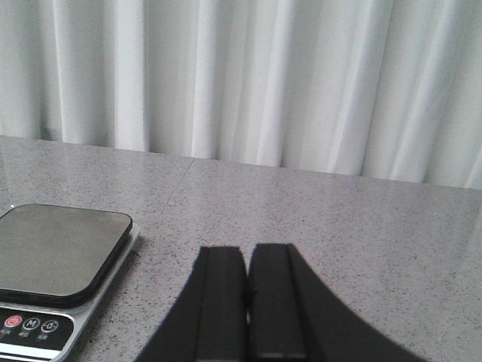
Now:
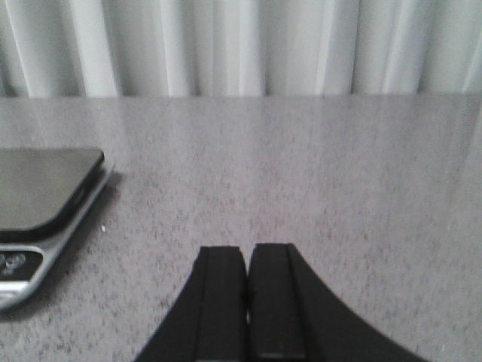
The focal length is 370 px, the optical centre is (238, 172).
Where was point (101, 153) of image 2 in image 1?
[130, 220]
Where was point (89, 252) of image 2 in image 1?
[111, 322]
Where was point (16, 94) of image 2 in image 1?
[51, 138]
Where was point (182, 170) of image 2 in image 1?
[199, 241]
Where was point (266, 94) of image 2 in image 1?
[281, 166]
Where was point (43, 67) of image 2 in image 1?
[80, 117]
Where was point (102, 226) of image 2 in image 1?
[124, 295]
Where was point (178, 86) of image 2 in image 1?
[200, 148]
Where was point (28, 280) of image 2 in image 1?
[61, 349]
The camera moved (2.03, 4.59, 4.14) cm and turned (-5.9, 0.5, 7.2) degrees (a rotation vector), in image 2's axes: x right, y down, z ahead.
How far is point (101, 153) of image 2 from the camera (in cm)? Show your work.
Match in image 1: (130, 220)
Lens distortion: small
Corrected for the turn = (130, 220) rotated by (5.9, -0.5, -7.2) degrees = (132, 195)
Disparity in y = 195 - 153 = 42 px
Pixels from centre = 195 - 172 = 23 px
Depth = (focal length * move down - pixels from centre * move ahead) / disparity = (370 * 4.59 - 23 * 4.14) / 42 = (1698.3 - 95.22) / 42 = 1603.08 / 42 = 38.2 cm
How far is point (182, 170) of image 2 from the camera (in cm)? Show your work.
Match in image 1: (199, 241)
Lens distortion: small
Corrected for the turn = (199, 241) rotated by (5.9, -0.5, -7.2) degrees = (203, 207)
Disparity in y = 207 - 170 = 37 px
Pixels from centre = 207 - 172 = 35 px
Depth = (focal length * move down - pixels from centre * move ahead) / disparity = (370 * 4.59 - 35 * 4.14) / 37 = (1698.3 - 144.9) / 37 = 1553.4 / 37 = 42.0 cm
